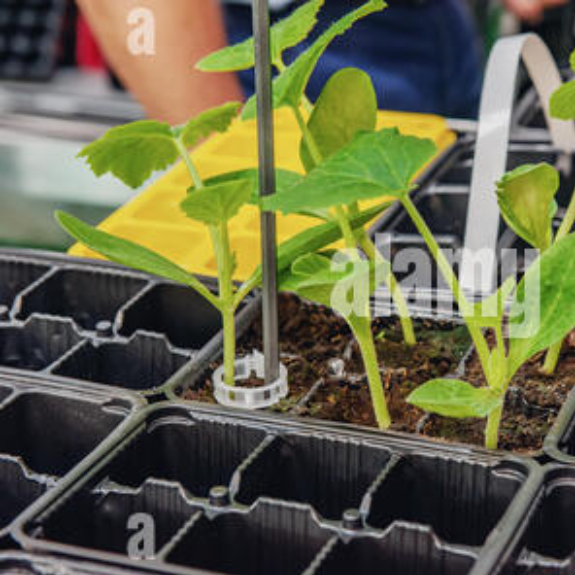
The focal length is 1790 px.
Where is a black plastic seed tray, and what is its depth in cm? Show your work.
Position in the image: (282, 502)
Edges: (30, 509), (515, 509)
Size in pixels = 515 - 30 = 485 px
Actual size ≈ 17.4 cm
Distance = focal length × actual size / size in pixels = 1790 × 17.4 / 485 = 64.2 cm
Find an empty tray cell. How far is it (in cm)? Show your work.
Position in the image: (253, 542)
Edges: (171, 550), (331, 537)
Size in pixels = √((331 - 171)² + (550 - 537)²) = 161 px
Actual size ≈ 5.6 cm
Distance = focal length × actual size / size in pixels = 1790 × 5.6 / 161 = 62.3 cm
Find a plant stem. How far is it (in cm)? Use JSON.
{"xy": [574, 212], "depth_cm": 68.9}
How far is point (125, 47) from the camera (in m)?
0.988
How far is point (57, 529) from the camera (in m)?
0.615
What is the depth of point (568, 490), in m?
0.632
